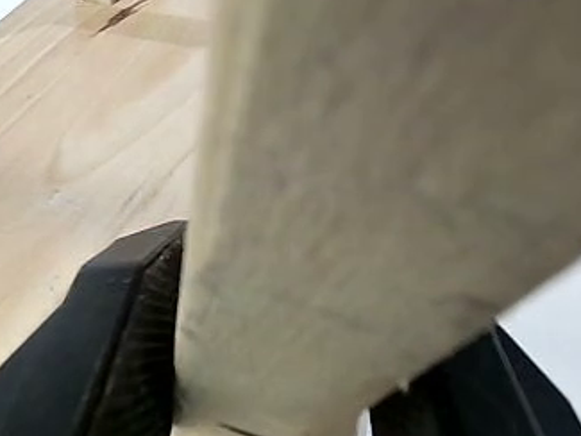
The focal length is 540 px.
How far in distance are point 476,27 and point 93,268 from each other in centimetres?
5.4

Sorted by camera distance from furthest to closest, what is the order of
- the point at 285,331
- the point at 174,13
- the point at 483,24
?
the point at 174,13
the point at 285,331
the point at 483,24

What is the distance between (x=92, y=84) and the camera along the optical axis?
0.600 feet

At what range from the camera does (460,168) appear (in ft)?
0.128

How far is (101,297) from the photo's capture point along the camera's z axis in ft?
0.210

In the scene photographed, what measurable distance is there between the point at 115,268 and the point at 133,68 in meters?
0.146

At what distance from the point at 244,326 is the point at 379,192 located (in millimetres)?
25

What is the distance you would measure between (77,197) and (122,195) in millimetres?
12

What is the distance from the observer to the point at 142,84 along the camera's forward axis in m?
0.190

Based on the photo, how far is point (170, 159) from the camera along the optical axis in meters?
0.190

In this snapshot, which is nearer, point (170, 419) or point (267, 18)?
point (267, 18)

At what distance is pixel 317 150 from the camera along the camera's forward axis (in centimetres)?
4.3

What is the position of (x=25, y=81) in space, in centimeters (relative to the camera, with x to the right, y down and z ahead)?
(-8.8, -4.5, 17.7)

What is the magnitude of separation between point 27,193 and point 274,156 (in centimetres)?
11.7

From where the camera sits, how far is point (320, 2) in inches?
1.34

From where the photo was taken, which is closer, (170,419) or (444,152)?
(444,152)

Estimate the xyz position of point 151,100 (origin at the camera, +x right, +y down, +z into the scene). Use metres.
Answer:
(-0.049, -0.041, 0.187)

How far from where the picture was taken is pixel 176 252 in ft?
0.242

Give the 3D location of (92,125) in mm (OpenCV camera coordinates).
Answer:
(-62, -29, 167)

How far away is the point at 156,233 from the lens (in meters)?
0.077

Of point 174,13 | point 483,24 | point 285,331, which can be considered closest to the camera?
point 483,24

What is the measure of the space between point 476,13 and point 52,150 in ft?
0.481

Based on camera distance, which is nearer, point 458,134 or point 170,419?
point 458,134
